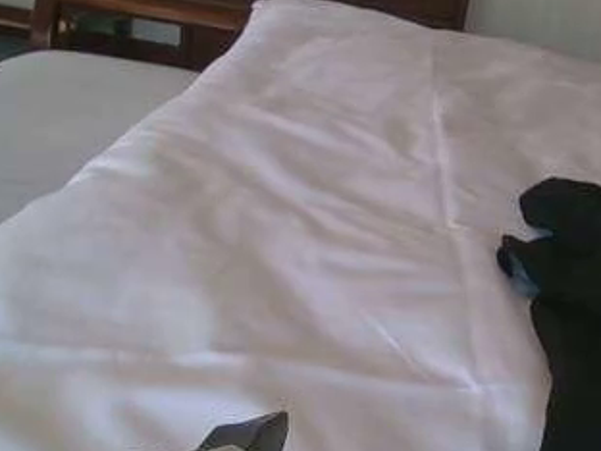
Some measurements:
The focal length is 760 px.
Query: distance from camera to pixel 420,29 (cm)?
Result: 149.2 centimeters
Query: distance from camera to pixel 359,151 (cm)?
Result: 71.9 centimeters
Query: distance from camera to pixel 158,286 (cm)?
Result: 43.8 centimeters
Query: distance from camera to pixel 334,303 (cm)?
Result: 43.9 centimeters
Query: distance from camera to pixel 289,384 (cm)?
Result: 36.3 centimeters
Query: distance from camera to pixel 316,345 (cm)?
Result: 39.7 centimeters
